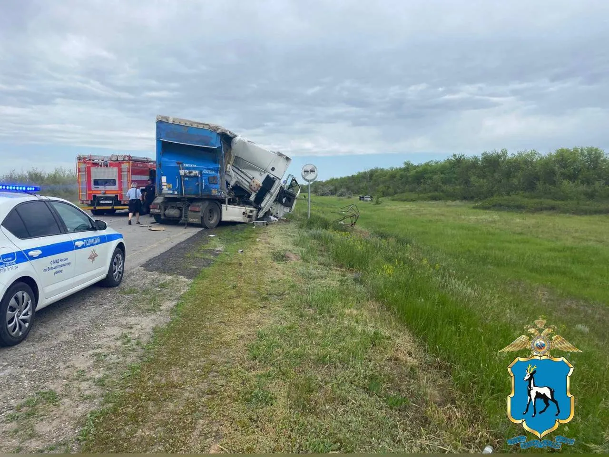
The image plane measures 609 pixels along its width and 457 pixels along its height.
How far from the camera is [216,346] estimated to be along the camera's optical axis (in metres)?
4.45

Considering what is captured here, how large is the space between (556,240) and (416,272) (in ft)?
43.8

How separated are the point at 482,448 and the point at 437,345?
1.61 metres

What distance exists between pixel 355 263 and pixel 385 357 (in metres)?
5.28

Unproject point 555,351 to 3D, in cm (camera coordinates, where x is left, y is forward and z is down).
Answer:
(-239, 395, 117)

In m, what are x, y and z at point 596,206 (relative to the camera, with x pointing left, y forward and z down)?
(-24.26, 34.44, -1.82)

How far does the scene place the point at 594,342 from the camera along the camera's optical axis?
21.9 feet

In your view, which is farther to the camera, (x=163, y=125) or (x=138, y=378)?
(x=163, y=125)

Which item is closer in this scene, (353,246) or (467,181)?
(353,246)

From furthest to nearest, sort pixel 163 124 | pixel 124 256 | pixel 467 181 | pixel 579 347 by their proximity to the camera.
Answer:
pixel 467 181
pixel 163 124
pixel 124 256
pixel 579 347

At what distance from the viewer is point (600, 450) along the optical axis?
111 inches

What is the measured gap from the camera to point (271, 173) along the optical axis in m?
17.2

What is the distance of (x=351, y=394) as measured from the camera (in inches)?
139

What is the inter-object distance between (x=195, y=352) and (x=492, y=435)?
9.26 feet

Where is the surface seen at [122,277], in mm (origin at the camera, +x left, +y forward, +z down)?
(3037, 6906, 808)

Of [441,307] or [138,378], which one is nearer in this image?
[138,378]

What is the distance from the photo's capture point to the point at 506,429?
3.09 m

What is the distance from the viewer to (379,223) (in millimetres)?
25438

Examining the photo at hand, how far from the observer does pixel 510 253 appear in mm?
14961

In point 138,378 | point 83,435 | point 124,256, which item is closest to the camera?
point 83,435

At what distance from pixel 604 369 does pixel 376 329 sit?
2.54m

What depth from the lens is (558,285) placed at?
1089 cm

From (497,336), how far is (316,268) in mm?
4468
